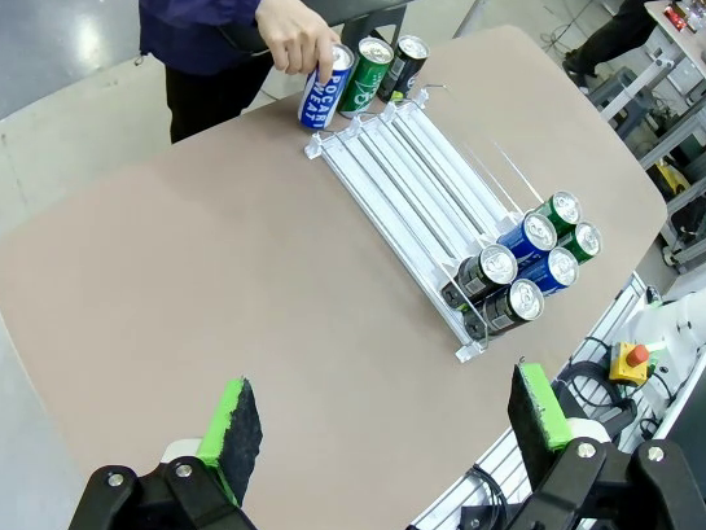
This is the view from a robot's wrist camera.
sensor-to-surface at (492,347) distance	65cm
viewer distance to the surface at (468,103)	82cm
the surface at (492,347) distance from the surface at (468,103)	45cm
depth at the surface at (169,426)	49cm
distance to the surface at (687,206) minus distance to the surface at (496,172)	135cm
